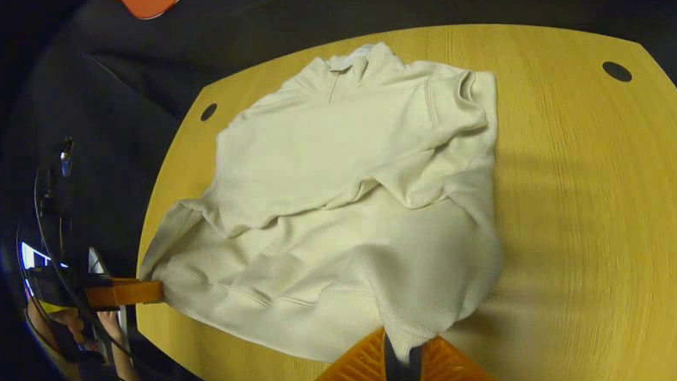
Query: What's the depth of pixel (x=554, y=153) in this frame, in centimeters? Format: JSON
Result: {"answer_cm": 24.7}
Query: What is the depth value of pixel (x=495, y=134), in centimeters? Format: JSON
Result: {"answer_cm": 28.0}
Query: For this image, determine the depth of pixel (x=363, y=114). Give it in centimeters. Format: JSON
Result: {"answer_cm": 37.9}
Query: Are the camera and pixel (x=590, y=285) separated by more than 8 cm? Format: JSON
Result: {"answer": true}
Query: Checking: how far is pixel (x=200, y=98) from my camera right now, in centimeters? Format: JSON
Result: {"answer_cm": 72.8}
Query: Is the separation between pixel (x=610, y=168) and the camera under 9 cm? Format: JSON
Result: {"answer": false}
